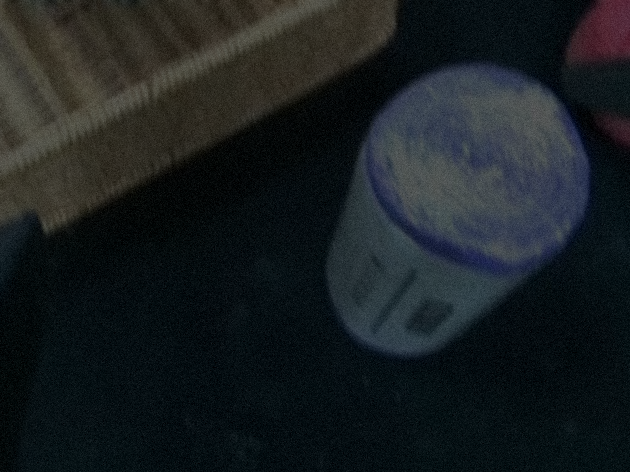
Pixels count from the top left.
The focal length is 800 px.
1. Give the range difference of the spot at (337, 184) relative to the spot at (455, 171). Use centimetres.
The spot at (337, 184) is 11.9 cm farther back.
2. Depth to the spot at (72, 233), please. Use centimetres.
Its depth is about 32.1 cm.
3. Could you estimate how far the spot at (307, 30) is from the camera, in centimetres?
It's 31.1 cm away.
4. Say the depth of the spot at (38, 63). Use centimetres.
Roughly 34.0 cm.
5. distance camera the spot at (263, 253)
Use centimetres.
Close to 32.9 cm.
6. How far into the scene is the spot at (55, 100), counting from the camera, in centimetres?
Roughly 33.5 cm.
